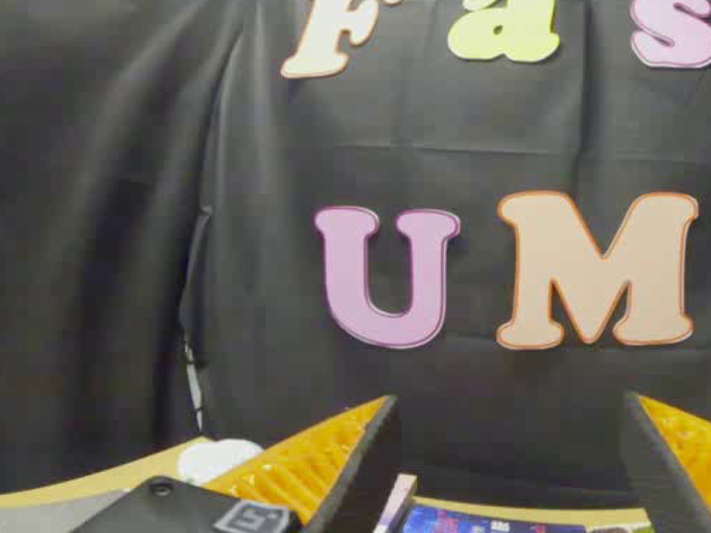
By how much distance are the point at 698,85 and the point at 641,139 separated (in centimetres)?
19.1

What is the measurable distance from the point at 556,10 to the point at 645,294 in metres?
0.686

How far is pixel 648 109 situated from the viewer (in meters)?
0.684

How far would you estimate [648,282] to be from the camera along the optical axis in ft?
2.227

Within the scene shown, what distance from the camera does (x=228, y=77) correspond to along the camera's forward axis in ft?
3.530

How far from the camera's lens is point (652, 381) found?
0.670 m

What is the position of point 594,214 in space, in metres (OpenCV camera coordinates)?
(0.413, -0.103, 0.726)

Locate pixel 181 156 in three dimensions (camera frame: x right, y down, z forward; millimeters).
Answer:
(-436, -275, 1035)

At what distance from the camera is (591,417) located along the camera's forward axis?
71.7 cm

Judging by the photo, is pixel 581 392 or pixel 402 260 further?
pixel 402 260

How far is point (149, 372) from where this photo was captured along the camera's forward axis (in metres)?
0.999

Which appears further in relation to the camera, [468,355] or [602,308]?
[468,355]

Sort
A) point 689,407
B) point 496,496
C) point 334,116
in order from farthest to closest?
point 334,116
point 496,496
point 689,407

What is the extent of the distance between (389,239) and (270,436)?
59.1 centimetres

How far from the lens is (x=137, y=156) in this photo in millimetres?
936

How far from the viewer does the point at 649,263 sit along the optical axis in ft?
2.225

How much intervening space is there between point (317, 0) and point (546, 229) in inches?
34.04

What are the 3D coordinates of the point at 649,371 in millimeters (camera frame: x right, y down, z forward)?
(492, 228, 674)

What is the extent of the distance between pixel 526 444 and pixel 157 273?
34.45 inches

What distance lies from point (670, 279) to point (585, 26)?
60.9 cm

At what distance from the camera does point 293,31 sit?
1031 mm

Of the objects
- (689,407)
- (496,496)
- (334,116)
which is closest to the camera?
(689,407)

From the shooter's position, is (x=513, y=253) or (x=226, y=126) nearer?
(x=513, y=253)
